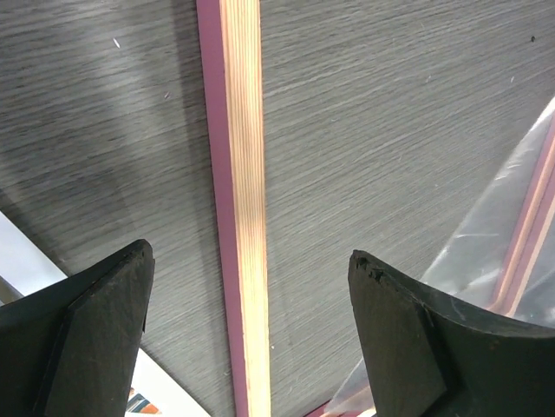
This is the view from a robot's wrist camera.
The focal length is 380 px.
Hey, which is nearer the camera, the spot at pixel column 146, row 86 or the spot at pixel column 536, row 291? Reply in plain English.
Of the spot at pixel column 146, row 86 and the spot at pixel column 536, row 291, the camera is closer to the spot at pixel column 146, row 86.
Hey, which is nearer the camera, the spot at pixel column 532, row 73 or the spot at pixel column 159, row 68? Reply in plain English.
Of the spot at pixel column 532, row 73 and the spot at pixel column 159, row 68, the camera is closer to the spot at pixel column 159, row 68.
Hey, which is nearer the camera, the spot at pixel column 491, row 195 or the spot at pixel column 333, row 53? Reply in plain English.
Of the spot at pixel column 491, row 195 and the spot at pixel column 333, row 53, the camera is closer to the spot at pixel column 333, row 53.
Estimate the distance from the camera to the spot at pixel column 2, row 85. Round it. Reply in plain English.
The photo places the spot at pixel column 2, row 85 at a depth of 11 cm.
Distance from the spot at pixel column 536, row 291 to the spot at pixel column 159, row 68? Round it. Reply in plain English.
The 3D distance between the spot at pixel column 159, row 68 and the spot at pixel column 536, row 291 comes to 55 cm.
